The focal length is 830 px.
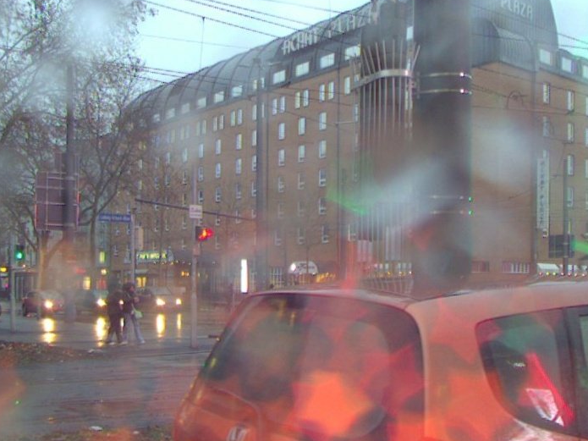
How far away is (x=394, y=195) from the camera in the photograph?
6.34 metres

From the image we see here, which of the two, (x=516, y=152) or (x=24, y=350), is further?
(x=516, y=152)

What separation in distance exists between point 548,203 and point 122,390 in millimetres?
68215

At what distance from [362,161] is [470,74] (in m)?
1.04

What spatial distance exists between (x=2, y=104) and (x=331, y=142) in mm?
31175

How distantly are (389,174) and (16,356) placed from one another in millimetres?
11786

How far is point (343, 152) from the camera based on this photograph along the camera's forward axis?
6.46 m

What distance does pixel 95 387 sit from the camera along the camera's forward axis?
39.1ft

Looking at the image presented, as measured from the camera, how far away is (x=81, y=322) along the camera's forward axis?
37.8 meters

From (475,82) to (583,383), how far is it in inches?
150

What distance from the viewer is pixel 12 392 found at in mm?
11160

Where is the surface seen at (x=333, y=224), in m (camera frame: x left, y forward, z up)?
(-0.29, 6.55, -0.04)

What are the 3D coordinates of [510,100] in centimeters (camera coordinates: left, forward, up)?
(-1751, 7144, 941)

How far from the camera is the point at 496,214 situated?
6923cm

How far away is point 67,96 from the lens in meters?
37.9

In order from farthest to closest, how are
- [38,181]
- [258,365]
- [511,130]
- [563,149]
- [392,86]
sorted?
1. [563,149]
2. [511,130]
3. [38,181]
4. [392,86]
5. [258,365]

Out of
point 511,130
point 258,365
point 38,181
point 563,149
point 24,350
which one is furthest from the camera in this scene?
point 563,149

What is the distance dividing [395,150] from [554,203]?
7295 centimetres

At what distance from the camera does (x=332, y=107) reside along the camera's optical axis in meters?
6.53

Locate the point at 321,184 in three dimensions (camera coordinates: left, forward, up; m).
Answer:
(-0.19, 6.46, 0.26)

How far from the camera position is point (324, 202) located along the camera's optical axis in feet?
21.4

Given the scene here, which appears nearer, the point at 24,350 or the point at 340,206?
the point at 340,206

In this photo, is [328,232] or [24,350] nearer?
[328,232]
